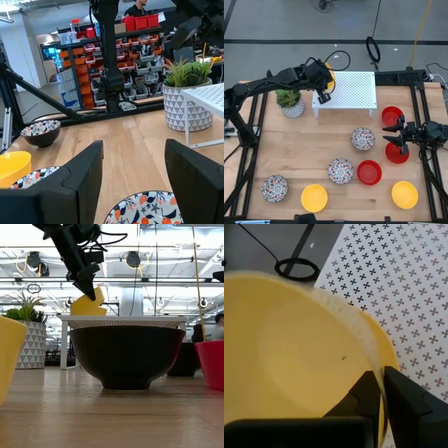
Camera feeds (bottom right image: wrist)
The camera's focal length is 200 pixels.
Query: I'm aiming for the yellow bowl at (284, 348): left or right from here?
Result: left
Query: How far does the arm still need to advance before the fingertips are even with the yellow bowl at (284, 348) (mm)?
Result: 37 millimetres
